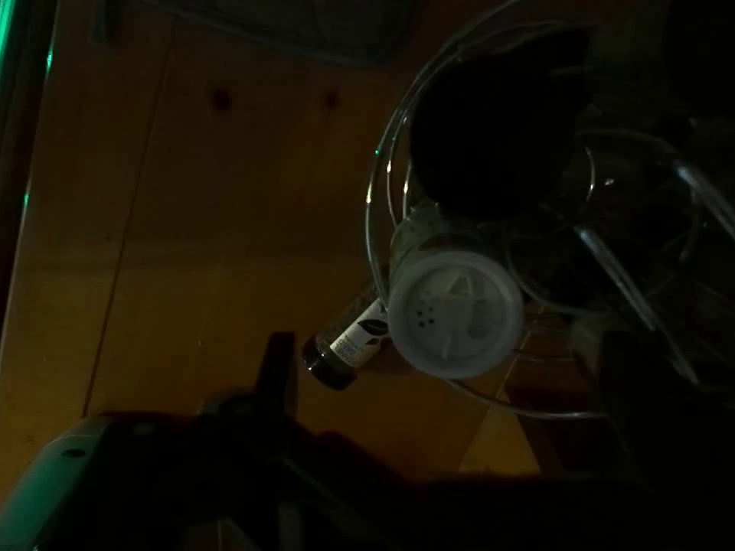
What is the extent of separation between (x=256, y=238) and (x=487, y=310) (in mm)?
281

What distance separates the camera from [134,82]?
387 millimetres

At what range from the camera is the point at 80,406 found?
474 millimetres

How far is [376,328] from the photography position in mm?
382

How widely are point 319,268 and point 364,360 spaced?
77 millimetres

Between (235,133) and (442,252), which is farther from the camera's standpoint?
(235,133)

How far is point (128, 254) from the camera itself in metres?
0.428

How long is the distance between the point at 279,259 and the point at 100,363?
7.17 inches

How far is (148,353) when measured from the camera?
45.3 centimetres

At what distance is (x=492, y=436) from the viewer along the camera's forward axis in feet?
1.411

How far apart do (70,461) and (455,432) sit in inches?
11.41

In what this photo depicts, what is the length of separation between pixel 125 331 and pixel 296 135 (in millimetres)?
214

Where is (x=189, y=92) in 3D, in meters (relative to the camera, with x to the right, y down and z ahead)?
(-0.124, -0.127, 0.386)

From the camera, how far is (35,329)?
0.455 m

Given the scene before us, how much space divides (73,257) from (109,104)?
12.4 cm

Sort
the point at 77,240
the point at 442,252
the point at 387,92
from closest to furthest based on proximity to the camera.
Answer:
the point at 442,252 → the point at 387,92 → the point at 77,240

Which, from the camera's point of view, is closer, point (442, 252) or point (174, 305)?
point (442, 252)

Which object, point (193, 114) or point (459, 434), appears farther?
point (459, 434)

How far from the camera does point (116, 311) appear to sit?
0.444m

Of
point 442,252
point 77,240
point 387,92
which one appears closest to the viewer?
point 442,252

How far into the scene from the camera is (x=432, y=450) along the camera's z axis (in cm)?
45.9

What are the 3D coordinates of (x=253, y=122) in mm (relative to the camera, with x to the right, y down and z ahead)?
(-79, -107, 389)

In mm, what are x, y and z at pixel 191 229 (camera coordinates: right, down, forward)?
(-133, -35, 418)
